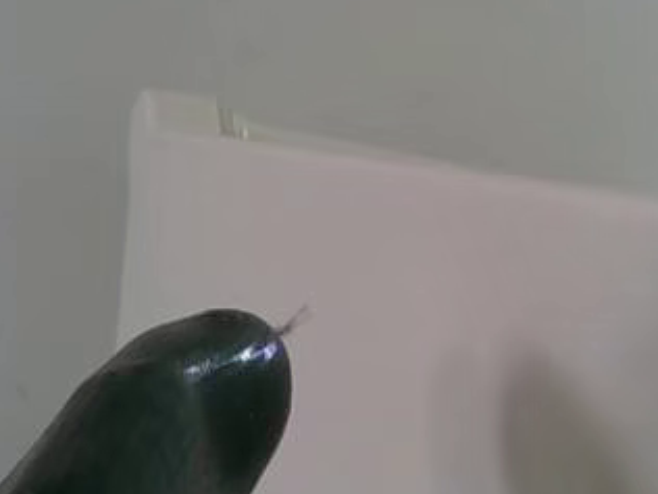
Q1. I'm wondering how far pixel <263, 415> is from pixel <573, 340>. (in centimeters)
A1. 5.1 centimeters.

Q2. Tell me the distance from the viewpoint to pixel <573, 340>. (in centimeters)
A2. 12.1 centimeters.

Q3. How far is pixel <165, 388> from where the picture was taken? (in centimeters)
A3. 7.6 centimeters.

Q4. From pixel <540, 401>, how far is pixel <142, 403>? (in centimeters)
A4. 7.2 centimeters.

